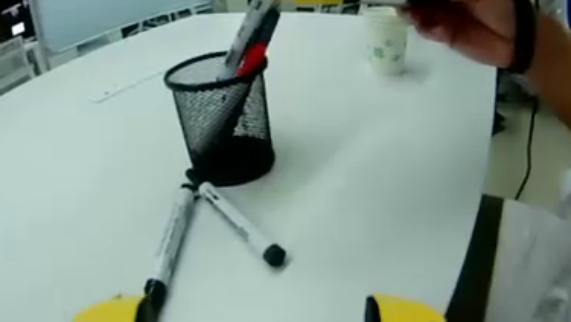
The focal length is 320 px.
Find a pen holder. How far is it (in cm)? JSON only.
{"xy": [224, 119], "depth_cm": 24.6}
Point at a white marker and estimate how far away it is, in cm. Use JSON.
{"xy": [248, 231], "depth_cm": 21.5}
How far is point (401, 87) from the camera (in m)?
0.407
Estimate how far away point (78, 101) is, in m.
0.554
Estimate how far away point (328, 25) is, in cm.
79.2
